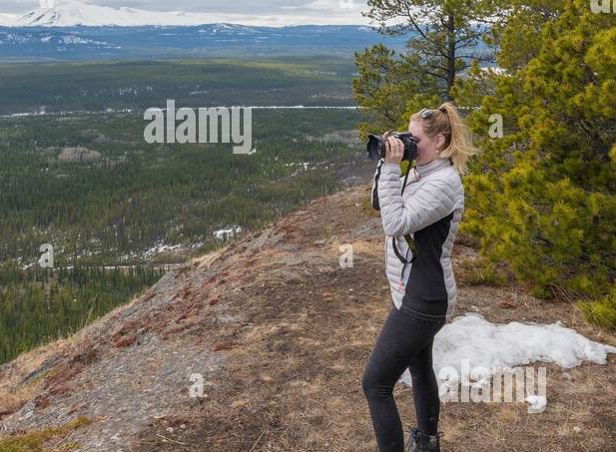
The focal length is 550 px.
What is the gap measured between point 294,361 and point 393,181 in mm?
5233

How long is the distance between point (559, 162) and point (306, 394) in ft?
20.0

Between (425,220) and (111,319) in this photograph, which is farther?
(111,319)

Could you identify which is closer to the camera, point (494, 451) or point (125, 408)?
point (494, 451)

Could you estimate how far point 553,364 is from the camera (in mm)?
8700

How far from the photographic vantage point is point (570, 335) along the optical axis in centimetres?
929

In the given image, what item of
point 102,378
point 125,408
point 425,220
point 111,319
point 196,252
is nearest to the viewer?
point 425,220

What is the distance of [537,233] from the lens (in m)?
10.7

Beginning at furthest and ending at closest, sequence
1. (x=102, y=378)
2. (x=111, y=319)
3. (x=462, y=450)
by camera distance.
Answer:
(x=111, y=319) > (x=102, y=378) > (x=462, y=450)

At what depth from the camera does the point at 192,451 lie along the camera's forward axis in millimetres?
6484

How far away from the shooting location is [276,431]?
6.97 m

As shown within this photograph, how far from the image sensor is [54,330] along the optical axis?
46.0 m

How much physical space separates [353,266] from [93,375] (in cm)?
665

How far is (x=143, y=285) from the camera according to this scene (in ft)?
193

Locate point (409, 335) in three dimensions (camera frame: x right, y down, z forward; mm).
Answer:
(716, 818, 4550)

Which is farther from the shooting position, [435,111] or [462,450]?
[462,450]

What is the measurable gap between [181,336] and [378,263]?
17.7ft

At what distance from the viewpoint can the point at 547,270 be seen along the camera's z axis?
10.8 meters

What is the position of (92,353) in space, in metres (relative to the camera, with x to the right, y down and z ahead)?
(-5.21, 3.05, 12.63)

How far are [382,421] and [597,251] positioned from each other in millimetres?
7001

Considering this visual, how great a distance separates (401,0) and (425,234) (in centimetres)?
1730

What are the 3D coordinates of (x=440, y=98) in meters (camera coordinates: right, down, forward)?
(4.34, -4.50, 19.83)

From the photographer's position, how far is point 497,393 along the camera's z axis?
25.8 ft
